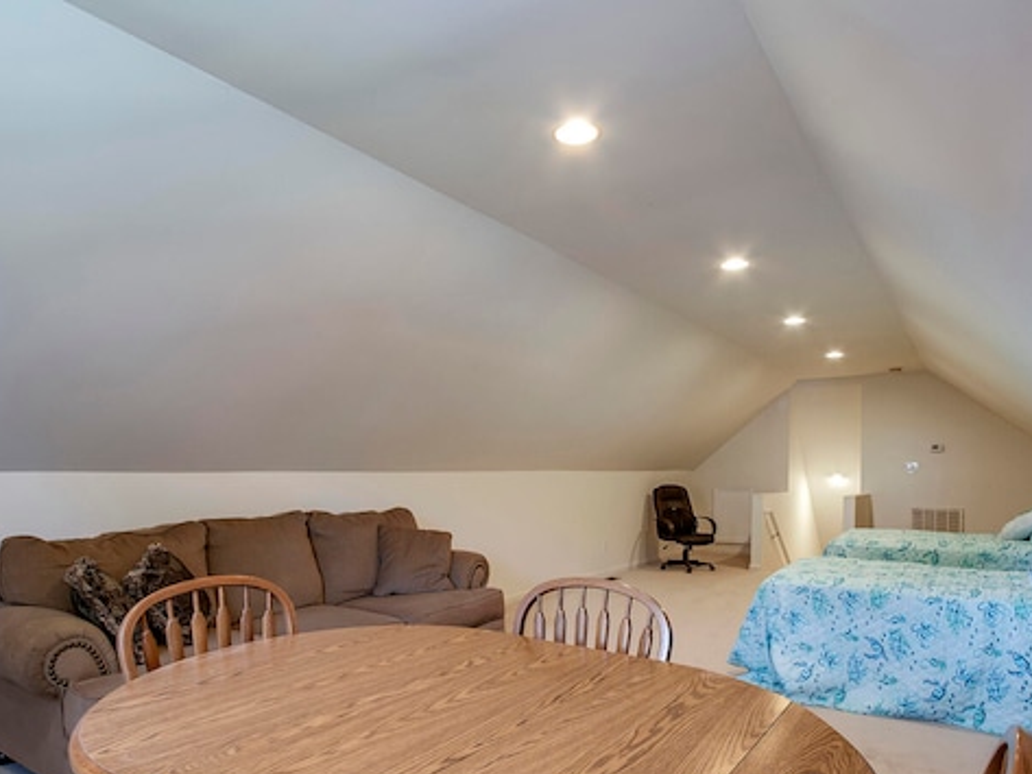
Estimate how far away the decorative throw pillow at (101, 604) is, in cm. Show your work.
Endpoints: (65, 569), (124, 619)
Actual size: about 28.0 cm
Size in pixels = sqrt((124 - 65)^2 + (619 - 569)^2) = 77 px
Focal length: about 700 px
Depth = focal length * actual size / size in pixels = 700 * 28.0 / 77 = 254.5 cm
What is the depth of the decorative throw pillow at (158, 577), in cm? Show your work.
Endpoints: (137, 561), (188, 641)
Actual size: about 36.8 cm
Size in pixels = sqrt((188 - 137)^2 + (641 - 561)^2) = 95 px
Depth = focal length * actual size / size in pixels = 700 * 36.8 / 95 = 271.2 cm
